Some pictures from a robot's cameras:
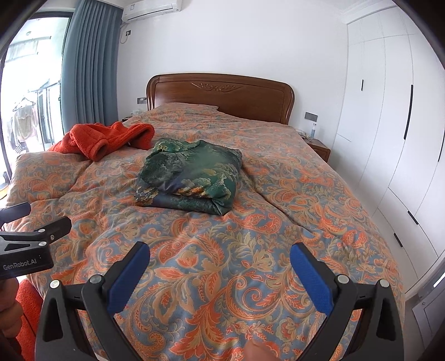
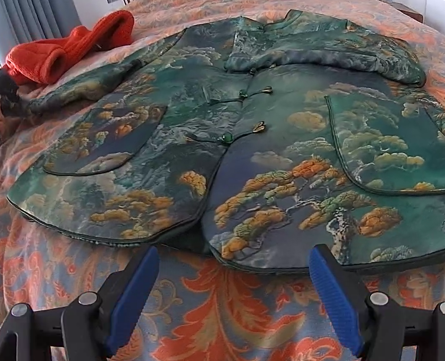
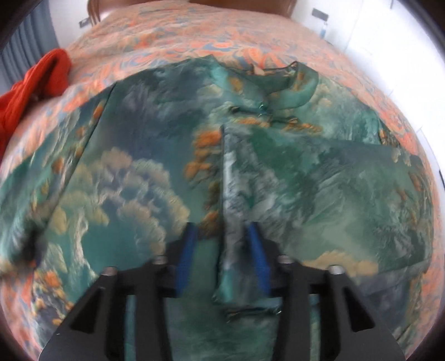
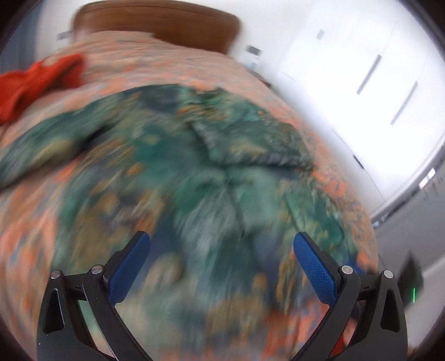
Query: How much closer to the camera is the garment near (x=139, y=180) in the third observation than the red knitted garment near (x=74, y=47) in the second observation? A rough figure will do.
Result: 0.6 metres
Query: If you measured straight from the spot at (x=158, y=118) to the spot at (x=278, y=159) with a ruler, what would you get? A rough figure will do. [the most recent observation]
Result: 0.3 metres
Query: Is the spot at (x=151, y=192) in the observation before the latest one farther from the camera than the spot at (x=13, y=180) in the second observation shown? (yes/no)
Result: no
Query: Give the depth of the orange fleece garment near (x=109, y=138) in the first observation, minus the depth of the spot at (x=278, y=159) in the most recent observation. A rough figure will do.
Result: 0.3 metres
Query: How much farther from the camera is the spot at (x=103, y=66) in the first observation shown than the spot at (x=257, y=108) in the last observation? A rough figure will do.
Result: 0.9 metres
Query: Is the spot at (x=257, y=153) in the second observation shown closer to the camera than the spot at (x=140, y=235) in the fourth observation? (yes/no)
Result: no
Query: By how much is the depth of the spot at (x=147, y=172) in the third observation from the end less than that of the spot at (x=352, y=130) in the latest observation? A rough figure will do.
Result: 1.0 metres
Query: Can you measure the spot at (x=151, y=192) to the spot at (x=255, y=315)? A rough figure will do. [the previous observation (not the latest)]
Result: 0.1 metres
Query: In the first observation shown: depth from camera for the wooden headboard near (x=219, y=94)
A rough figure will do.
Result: 1.8 metres
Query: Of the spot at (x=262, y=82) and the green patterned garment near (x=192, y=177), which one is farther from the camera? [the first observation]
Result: the spot at (x=262, y=82)
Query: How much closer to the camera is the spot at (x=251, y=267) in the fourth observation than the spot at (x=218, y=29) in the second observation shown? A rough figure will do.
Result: 0.3 metres
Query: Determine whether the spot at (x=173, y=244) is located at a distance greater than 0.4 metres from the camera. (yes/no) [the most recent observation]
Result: no
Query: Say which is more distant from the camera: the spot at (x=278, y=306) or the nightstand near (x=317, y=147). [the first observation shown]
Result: the nightstand near (x=317, y=147)
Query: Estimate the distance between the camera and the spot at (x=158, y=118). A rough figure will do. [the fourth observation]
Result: 0.3 metres
